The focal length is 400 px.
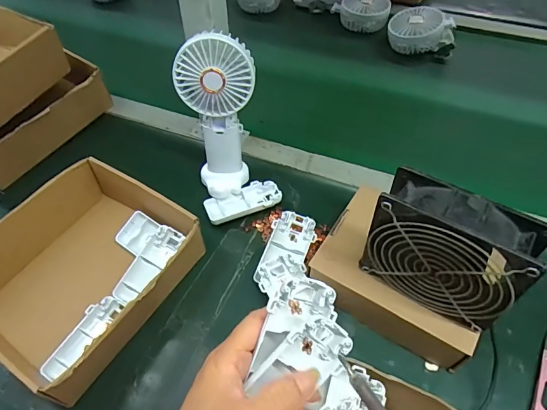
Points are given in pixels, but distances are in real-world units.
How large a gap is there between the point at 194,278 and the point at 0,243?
217mm

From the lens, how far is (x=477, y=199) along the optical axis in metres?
0.312

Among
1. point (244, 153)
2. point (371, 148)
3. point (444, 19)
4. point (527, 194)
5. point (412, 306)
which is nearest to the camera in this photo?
point (412, 306)

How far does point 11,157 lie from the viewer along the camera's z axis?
51.5 cm

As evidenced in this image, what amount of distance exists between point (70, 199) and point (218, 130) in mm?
200

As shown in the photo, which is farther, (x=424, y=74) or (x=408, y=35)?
(x=424, y=74)

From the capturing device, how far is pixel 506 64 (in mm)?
738

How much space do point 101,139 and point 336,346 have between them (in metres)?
0.487

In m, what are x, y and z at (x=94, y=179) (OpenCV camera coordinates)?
(-0.222, -0.032, 0.490)

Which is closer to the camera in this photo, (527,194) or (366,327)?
(366,327)

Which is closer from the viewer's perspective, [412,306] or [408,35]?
[412,306]

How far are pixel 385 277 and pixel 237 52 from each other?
27.0cm

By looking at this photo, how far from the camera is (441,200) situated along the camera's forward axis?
12.47 inches

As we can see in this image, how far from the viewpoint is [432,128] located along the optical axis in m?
0.835

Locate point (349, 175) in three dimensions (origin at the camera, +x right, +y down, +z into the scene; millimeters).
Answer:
(102, -40, 552)

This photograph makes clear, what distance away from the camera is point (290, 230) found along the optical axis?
0.484 meters

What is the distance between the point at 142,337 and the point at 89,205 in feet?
0.624

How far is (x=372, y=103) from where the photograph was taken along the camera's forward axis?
2.824ft

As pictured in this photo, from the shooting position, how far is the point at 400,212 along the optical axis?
0.322 m

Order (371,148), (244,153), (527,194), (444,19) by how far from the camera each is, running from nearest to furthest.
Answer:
(244,153) < (444,19) < (527,194) < (371,148)

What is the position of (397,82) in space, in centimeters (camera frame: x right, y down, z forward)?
(24.6, -24.5, 82.1)

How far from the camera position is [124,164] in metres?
0.609

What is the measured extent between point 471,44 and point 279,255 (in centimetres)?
57.6
